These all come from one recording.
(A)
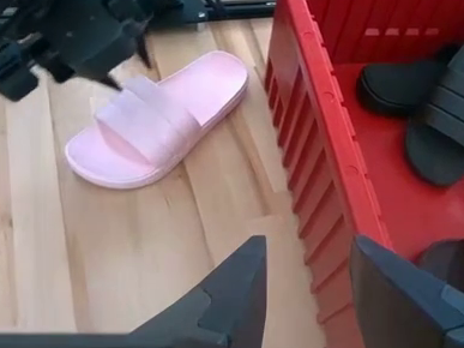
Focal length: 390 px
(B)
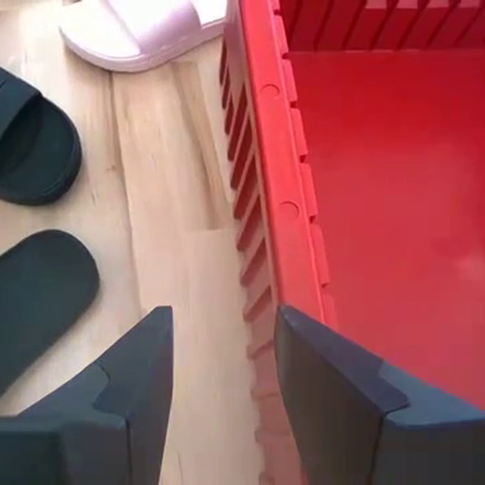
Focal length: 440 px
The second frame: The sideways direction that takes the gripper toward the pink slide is left.
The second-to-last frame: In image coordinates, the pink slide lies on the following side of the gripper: left.
